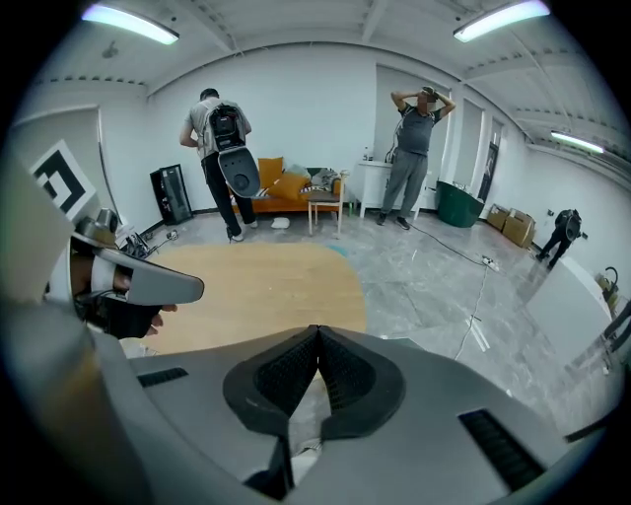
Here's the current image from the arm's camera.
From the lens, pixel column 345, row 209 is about 238 centimeters away.
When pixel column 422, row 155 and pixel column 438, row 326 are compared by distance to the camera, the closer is pixel column 438, row 326.
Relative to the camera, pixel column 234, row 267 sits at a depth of 48 centimeters.
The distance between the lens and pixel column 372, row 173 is 175 centimeters.
